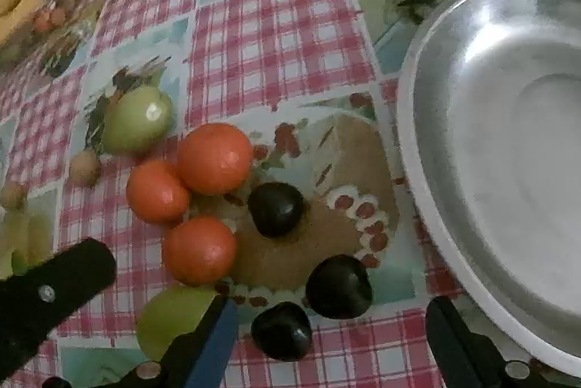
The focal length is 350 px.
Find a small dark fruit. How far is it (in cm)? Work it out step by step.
Pixel: (338, 287)
Edges: (306, 297), (368, 280)
Size in the image = sqrt((368 - 306)^2 + (297 - 280)^2) = 64 px
Actual size ≈ 2.7 cm
Distance from the camera = focal length * actual size / size in the image = 350 * 2.7 / 64 = 14.8 cm
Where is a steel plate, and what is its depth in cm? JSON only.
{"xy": [570, 169], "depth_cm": 15.1}
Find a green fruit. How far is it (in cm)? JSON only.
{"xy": [140, 118], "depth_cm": 17.2}
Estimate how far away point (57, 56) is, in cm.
26.3
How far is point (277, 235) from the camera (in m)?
0.160
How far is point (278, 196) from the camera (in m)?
0.157
